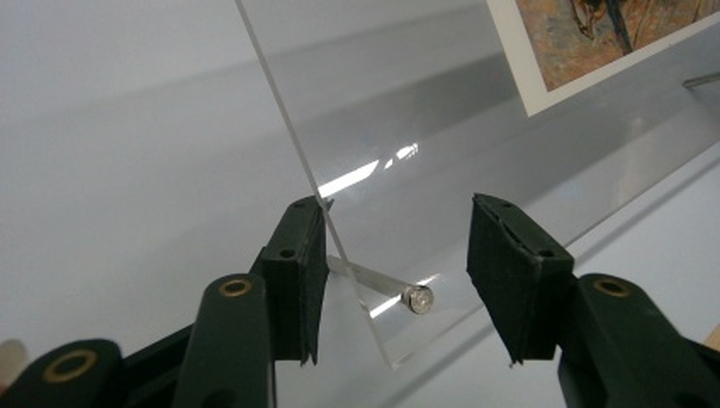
The scene depth at pixel (126,196) is 6.5 in.
The camera sees pixel (275,272) at a depth of 2.8 in.
Of pixel (92,184) and pixel (471,162), nearest the camera position is pixel (92,184).
